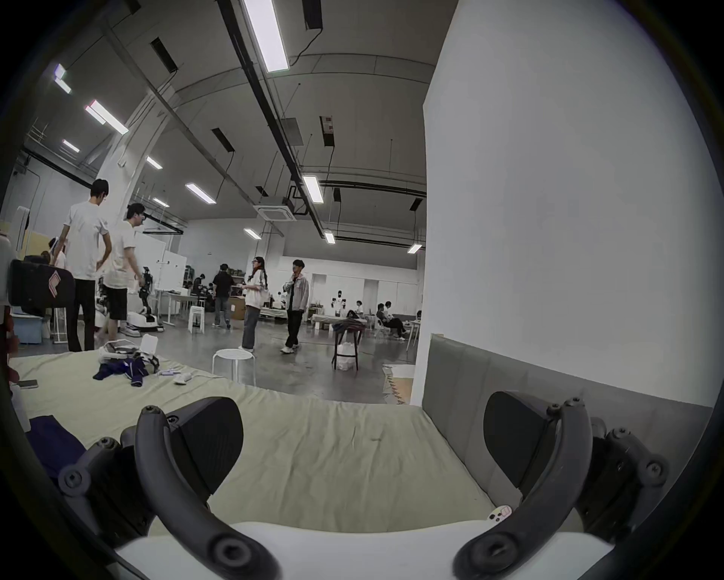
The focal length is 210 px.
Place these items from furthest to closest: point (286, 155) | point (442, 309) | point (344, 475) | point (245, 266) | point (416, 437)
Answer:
point (245, 266), point (286, 155), point (442, 309), point (416, 437), point (344, 475)

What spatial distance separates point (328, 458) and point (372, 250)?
29.353 feet

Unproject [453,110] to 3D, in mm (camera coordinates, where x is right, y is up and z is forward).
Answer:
(602, 1192, 1008)

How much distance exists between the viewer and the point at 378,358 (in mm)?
4177

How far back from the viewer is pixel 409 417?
2.816ft

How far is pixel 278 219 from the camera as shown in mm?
6049

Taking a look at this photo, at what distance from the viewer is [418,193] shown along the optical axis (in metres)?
4.711

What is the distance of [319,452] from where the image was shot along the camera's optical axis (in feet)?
1.797

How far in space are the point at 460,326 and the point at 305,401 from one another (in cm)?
80.8

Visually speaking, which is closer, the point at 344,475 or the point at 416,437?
the point at 344,475

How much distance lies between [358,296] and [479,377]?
27.461ft

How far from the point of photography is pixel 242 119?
393.7cm

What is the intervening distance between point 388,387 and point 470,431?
2.130 meters

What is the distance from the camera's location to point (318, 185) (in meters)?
4.352

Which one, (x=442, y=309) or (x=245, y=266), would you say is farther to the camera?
(x=245, y=266)

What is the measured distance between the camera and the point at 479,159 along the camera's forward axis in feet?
2.558

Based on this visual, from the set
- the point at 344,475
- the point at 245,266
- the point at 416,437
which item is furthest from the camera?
the point at 245,266

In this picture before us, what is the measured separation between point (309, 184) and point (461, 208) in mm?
4146

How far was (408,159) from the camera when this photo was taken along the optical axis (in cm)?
564.5

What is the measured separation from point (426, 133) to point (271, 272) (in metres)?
8.670

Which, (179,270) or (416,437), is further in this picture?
(179,270)

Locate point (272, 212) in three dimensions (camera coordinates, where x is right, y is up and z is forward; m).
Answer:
(-2.590, 2.246, 5.577)

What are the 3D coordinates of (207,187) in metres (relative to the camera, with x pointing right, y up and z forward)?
(-6.597, 4.413, 6.923)
